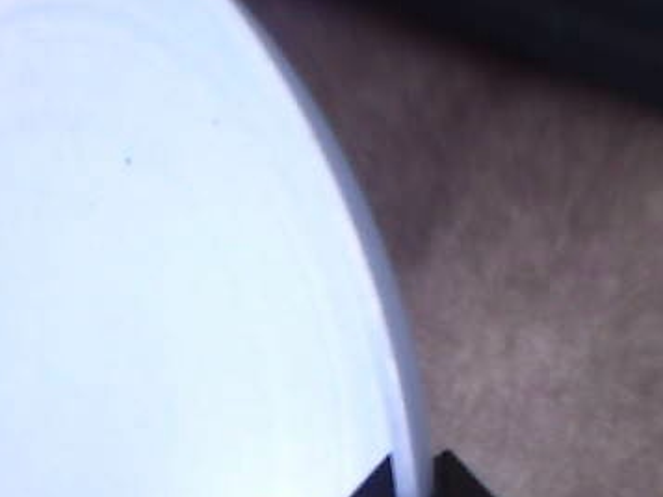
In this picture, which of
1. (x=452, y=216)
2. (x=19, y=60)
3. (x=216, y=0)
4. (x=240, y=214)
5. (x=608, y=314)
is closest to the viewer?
(x=216, y=0)

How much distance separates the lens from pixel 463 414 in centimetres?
20.4

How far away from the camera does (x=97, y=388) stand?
17.5 centimetres

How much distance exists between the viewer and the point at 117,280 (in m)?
0.17

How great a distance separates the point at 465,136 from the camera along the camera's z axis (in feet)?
0.68

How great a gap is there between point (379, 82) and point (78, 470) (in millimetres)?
118

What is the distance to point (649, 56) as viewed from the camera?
0.18 m

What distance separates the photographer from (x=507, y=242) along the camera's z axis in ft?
0.66

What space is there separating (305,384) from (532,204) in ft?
0.28

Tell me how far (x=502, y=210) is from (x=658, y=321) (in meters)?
0.04

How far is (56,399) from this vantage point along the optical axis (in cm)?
18.4

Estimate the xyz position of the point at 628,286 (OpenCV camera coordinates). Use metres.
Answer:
(0.068, 0.009, 0.185)

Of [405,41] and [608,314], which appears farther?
[405,41]

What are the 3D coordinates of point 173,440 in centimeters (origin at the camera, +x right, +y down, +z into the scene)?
(-3.0, 3.7, 16.3)

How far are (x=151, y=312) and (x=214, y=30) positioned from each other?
56mm

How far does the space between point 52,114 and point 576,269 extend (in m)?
0.12

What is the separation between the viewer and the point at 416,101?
0.701 ft

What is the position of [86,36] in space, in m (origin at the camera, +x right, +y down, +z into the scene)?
(-0.042, -0.037, 0.153)

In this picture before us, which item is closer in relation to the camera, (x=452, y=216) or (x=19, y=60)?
(x=19, y=60)

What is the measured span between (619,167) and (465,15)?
0.05 metres

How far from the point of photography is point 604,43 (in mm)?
186

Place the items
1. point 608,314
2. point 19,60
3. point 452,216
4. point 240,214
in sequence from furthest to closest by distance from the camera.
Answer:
point 452,216
point 608,314
point 19,60
point 240,214

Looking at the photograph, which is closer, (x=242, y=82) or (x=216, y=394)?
(x=242, y=82)
